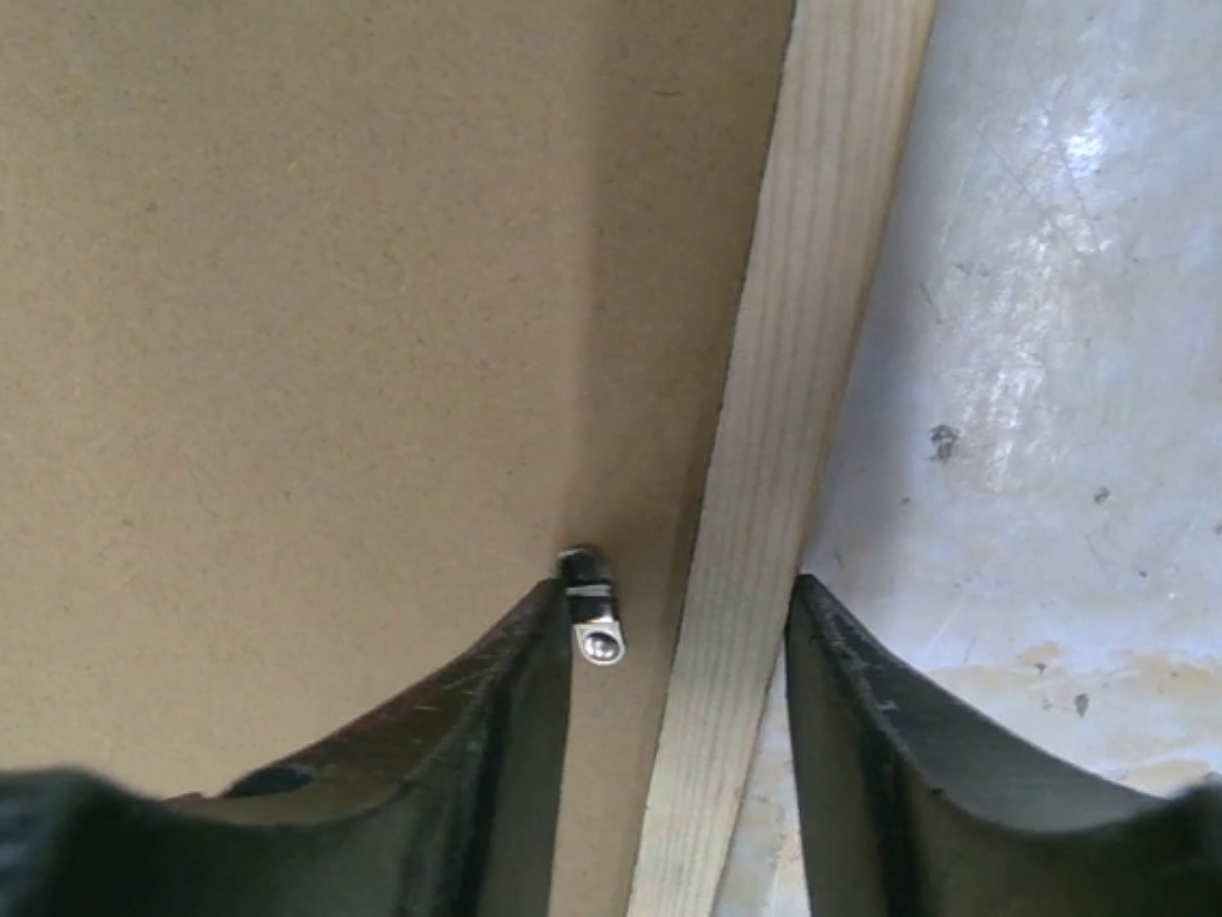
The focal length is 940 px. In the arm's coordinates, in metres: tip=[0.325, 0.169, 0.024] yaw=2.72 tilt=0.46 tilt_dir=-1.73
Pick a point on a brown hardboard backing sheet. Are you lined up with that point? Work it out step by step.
Brown hardboard backing sheet: pixel (274, 213)
Going straight down, the gripper lands at: (680, 592)
Error right in the image: about -0.058 m
Error up in the image: about 0.057 m
Image right, in the arm's axes = (cos(yaw), sin(yaw)) = (cos(2.72), sin(2.72)) = (-0.912, 0.409)
Image up, in the arm's axes = (-sin(yaw), cos(yaw)) = (-0.409, -0.912)
Move = error right * image right + error up * image up = -0.058 * (-0.912, 0.409) + 0.057 * (-0.409, -0.912) = (0.030, -0.076) m
Goal = tip + move = (0.325, 0.169) + (0.030, -0.076) = (0.355, 0.093) m
Distance to move = sqrt(0.030^2 + (-0.076)^2) = 0.082 m
Lined up (within 0.02 m)? 0.082 >= 0.02, so no
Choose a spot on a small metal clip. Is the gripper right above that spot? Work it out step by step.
Small metal clip: pixel (586, 575)
Going straight down, the gripper lands at: (680, 592)
Error right in the image: about -0.016 m
Error up in the image: about 0.002 m
Image right, in the arm's axes = (cos(yaw), sin(yaw)) = (cos(2.72), sin(2.72)) = (-0.912, 0.409)
Image up, in the arm's axes = (-sin(yaw), cos(yaw)) = (-0.409, -0.912)
Move = error right * image right + error up * image up = -0.016 * (-0.912, 0.409) + 0.002 * (-0.409, -0.912) = (0.014, -0.008) m
Goal = tip + move = (0.325, 0.169) + (0.014, -0.008) = (0.339, 0.161) m
Distance to move = sqrt(0.014^2 + (-0.008)^2) = 0.016 m
Lined up (within 0.02 m)? 0.016 < 0.02, so yes
